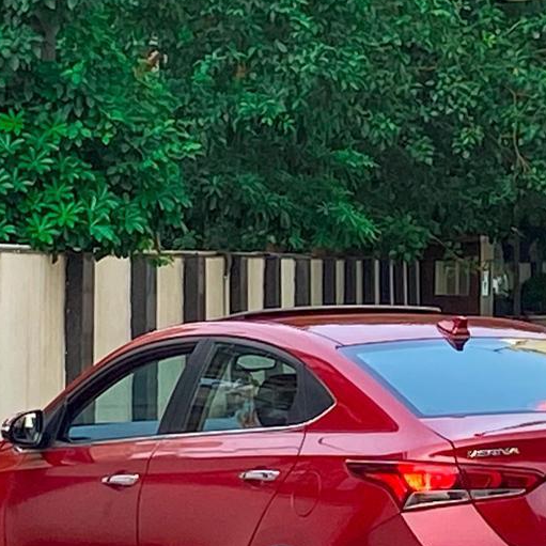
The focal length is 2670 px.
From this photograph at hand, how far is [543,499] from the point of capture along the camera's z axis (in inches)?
340

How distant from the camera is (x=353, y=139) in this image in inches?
1437

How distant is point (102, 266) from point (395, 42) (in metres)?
8.86

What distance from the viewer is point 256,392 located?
9.71 m

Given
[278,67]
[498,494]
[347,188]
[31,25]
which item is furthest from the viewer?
[347,188]

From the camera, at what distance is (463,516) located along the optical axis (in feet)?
28.1

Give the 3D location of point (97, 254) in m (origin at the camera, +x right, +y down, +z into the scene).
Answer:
(-1.59, -0.16, 24.27)

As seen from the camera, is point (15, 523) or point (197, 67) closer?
point (15, 523)

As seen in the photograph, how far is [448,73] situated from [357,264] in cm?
815

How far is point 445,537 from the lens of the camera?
28.0 feet

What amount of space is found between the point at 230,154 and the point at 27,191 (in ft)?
35.1

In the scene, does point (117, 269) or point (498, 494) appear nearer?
point (498, 494)

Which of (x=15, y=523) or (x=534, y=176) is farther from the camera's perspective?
(x=534, y=176)

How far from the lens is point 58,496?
10.5m

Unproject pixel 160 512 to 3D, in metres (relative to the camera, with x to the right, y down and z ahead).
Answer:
(-0.41, 0.88, 9.87)

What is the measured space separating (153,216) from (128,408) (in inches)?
571

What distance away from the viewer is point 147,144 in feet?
79.1

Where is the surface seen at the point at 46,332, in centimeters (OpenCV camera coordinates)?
(-199, 52, 2353)

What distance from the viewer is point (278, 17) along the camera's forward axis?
103 feet

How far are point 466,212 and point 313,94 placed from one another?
489 inches

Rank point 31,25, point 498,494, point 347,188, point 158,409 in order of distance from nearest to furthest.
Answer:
point 498,494
point 158,409
point 31,25
point 347,188

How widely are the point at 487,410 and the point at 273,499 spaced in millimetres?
812

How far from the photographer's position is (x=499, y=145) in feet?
136
